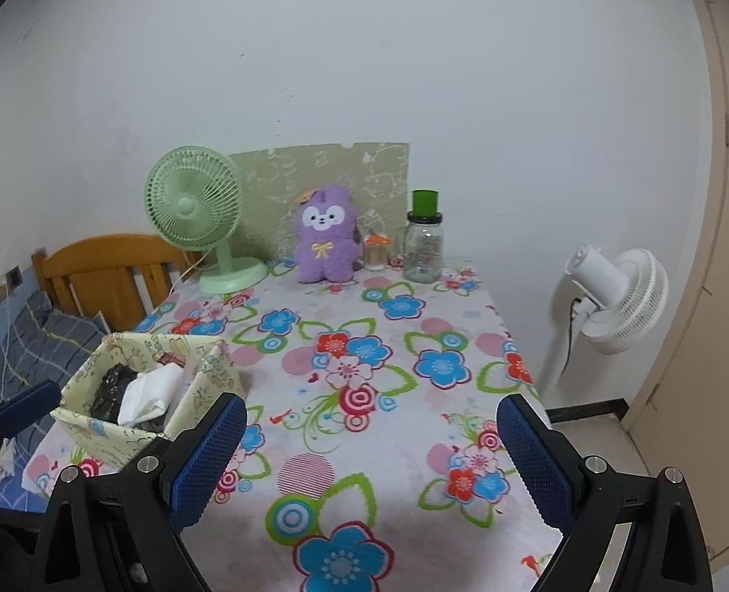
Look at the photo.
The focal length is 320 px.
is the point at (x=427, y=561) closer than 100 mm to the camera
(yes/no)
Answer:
no
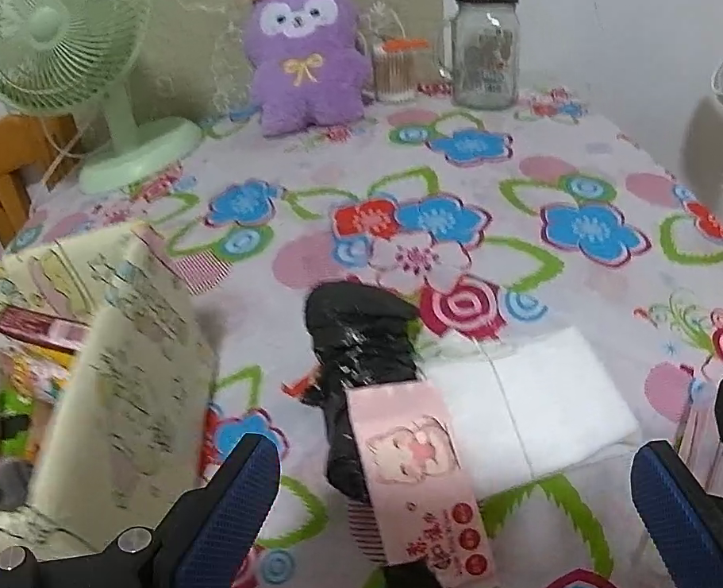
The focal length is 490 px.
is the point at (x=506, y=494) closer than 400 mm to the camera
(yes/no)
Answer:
yes
